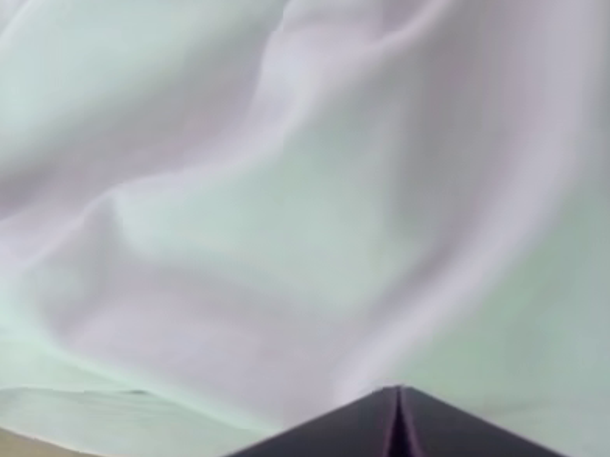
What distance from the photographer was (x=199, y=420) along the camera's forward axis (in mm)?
172

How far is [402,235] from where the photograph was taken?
141mm

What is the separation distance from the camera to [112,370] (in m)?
0.158

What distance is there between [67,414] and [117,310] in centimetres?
6.1

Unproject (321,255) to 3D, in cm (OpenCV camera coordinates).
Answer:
(0.4, 0.7, 14.7)

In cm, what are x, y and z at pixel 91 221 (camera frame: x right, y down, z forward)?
(-7.3, -0.3, 17.2)

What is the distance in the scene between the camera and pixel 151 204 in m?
0.163

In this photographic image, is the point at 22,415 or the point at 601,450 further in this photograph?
the point at 22,415

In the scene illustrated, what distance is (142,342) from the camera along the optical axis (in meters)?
0.157

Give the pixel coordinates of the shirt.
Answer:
(355, 190)

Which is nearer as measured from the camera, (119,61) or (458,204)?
(458,204)

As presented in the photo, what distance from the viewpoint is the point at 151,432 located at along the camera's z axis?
0.585 ft

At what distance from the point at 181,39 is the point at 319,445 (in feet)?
0.528

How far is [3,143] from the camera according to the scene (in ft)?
0.652

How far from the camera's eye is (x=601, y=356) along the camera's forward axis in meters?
0.136

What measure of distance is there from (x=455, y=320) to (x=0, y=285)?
0.512ft

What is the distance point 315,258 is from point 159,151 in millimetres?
78
